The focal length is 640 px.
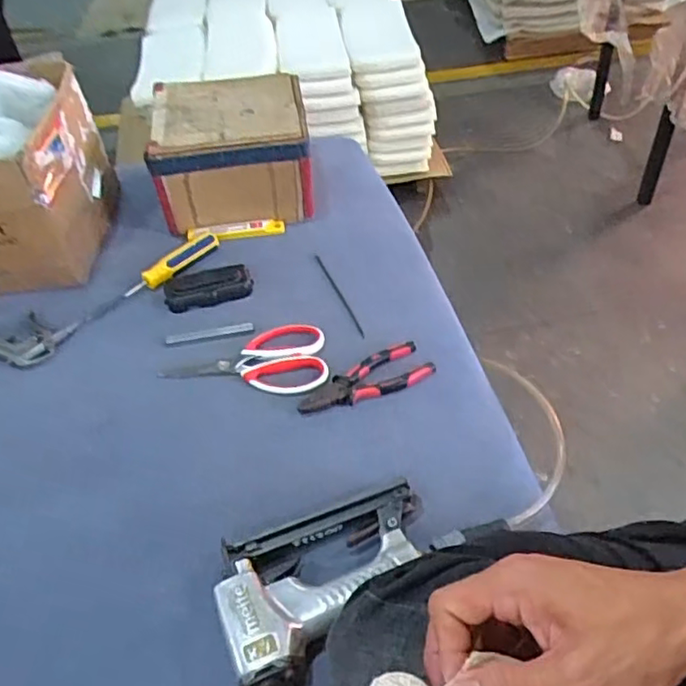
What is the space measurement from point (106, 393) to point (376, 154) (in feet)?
5.509

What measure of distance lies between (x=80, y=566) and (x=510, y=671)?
0.442 meters

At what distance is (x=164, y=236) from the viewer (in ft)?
3.080

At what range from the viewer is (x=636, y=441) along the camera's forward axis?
1.542 m

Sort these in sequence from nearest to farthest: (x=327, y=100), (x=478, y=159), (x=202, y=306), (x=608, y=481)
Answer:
(x=202, y=306)
(x=608, y=481)
(x=327, y=100)
(x=478, y=159)

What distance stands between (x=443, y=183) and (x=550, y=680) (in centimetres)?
217.7

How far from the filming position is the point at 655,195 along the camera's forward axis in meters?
2.217

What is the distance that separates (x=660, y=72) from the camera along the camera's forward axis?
1962 mm

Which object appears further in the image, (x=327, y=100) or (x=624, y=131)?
(x=624, y=131)

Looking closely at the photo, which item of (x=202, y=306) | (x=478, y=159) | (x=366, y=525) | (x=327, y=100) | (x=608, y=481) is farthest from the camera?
(x=478, y=159)

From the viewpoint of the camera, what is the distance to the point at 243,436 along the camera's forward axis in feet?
2.176

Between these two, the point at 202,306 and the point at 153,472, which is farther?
the point at 202,306

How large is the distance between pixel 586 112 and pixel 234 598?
2597 millimetres

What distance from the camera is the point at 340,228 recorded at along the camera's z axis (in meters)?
0.926

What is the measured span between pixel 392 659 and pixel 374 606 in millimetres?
36

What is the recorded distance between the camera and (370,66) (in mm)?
1946

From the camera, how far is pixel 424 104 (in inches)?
81.21

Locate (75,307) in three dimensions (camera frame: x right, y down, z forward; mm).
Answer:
(-340, -45, 816)

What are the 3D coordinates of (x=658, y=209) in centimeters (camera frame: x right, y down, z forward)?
(107.6, -45.6, 219.0)

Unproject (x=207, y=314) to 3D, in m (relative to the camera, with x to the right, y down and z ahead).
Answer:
(-0.168, -0.036, 0.793)

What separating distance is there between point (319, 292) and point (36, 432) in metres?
0.365

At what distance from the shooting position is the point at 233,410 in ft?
2.266

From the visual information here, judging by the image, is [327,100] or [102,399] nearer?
[102,399]
